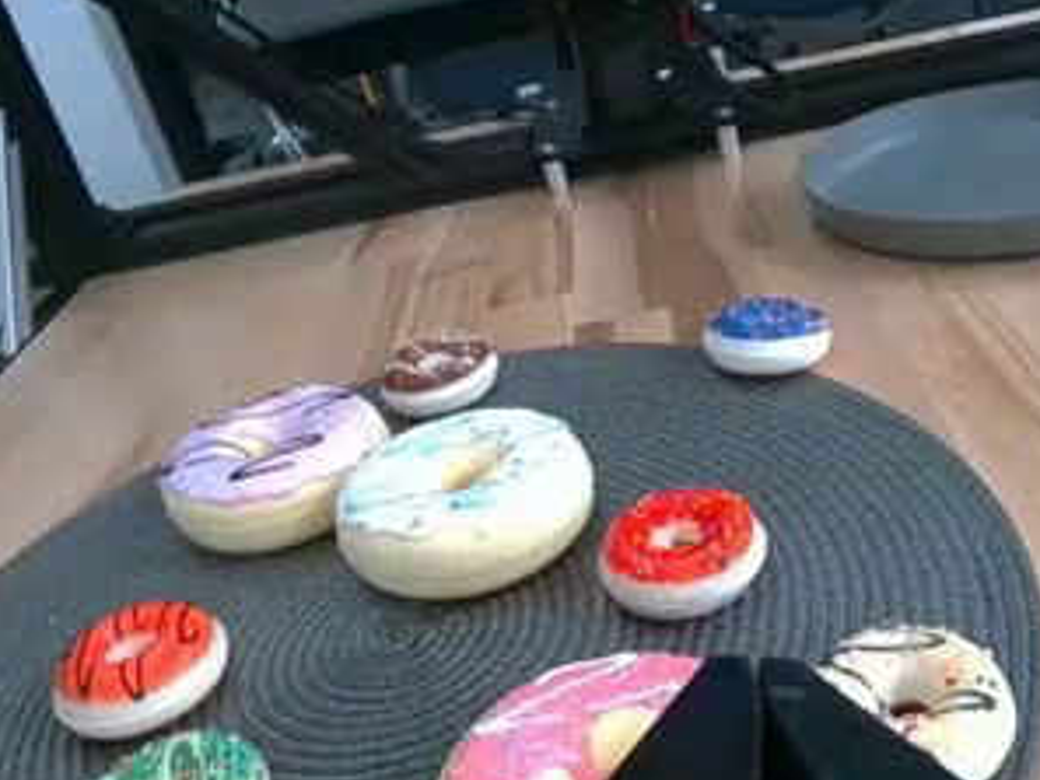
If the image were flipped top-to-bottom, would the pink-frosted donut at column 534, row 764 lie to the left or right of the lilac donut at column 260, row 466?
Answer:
Right.
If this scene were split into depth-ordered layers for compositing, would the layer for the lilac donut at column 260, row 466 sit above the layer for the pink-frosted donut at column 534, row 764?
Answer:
No.
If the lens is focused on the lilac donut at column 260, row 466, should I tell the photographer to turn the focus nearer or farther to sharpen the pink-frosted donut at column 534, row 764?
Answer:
Nearer.
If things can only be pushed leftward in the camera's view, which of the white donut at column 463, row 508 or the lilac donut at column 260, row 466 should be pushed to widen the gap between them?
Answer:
The lilac donut.
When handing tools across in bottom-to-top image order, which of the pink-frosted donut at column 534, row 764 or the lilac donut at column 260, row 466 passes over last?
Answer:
The lilac donut.
